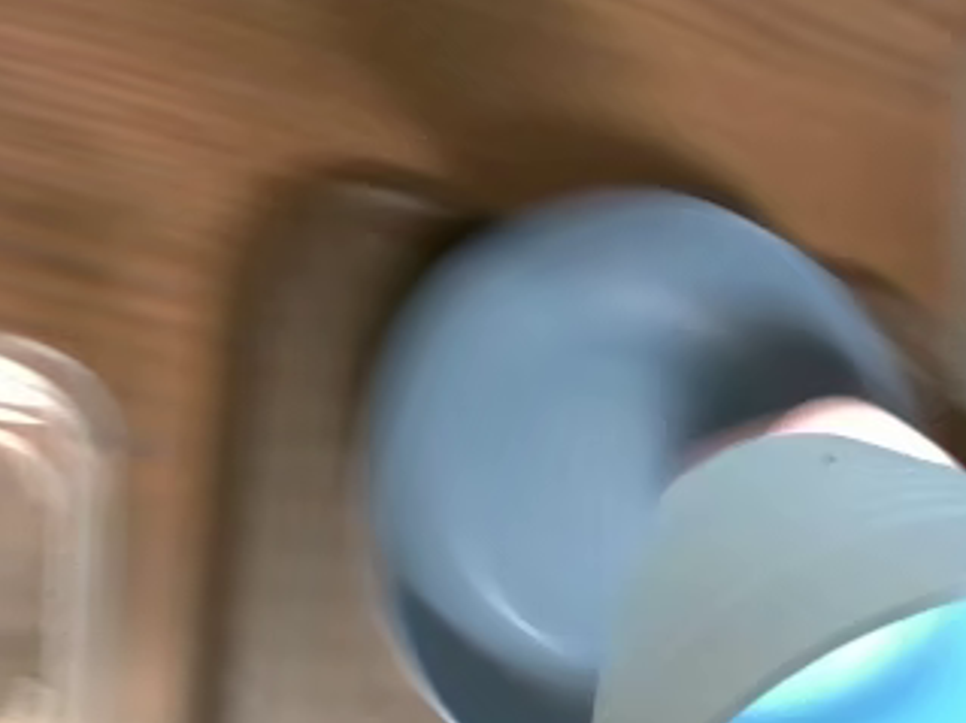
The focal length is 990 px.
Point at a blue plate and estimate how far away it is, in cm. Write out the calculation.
Position in the image: (628, 325)
Edges: (400, 641), (767, 235)
Apparent span = sqrt((767 - 400)^2 + (641 - 235)^2) = 547 px
True span ≈ 18.8 cm
Depth = focal length * true span / apparent span = 990 * 18.8 / 547 = 34.0 cm
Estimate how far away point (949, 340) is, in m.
0.433
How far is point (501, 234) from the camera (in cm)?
35.5
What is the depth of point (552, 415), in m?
0.358
